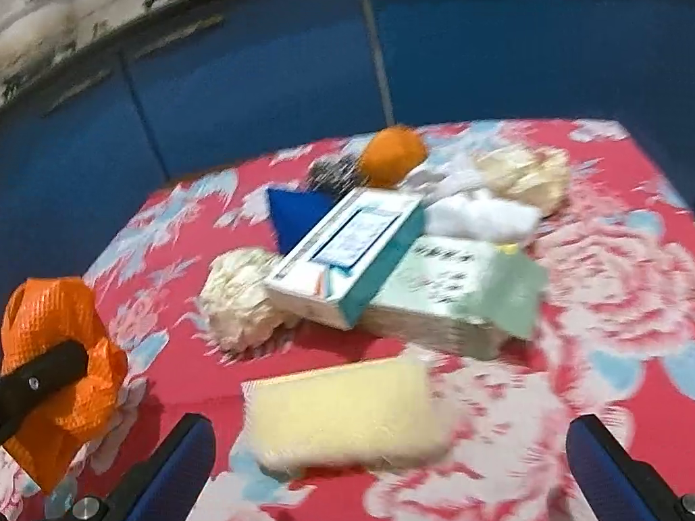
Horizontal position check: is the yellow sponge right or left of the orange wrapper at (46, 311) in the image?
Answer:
Right
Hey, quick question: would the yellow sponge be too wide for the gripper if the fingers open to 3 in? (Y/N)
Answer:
N
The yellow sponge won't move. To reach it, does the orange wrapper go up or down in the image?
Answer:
Down
